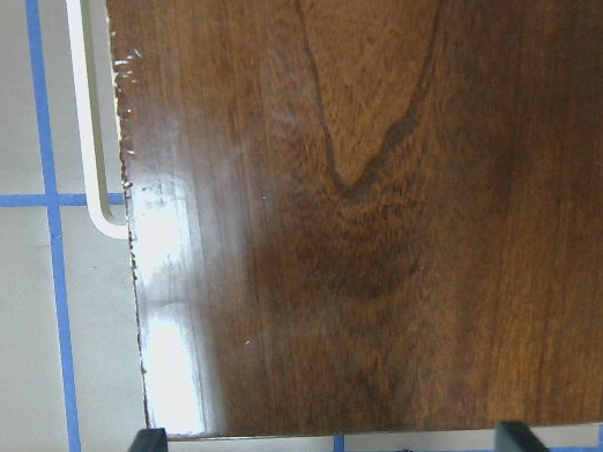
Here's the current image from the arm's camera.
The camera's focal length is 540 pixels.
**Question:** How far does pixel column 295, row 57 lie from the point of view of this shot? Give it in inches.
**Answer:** 8.9 in

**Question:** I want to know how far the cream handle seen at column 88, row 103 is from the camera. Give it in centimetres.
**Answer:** 27.9 cm

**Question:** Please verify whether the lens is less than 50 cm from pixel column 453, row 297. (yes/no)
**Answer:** yes

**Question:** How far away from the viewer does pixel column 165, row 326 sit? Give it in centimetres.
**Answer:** 24.1 cm

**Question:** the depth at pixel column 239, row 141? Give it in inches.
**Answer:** 9.0 in

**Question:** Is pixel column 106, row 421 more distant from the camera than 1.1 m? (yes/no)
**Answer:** no

